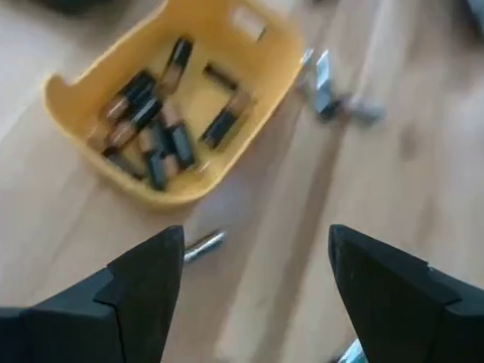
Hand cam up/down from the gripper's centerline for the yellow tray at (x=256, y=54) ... up
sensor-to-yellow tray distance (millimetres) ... 248
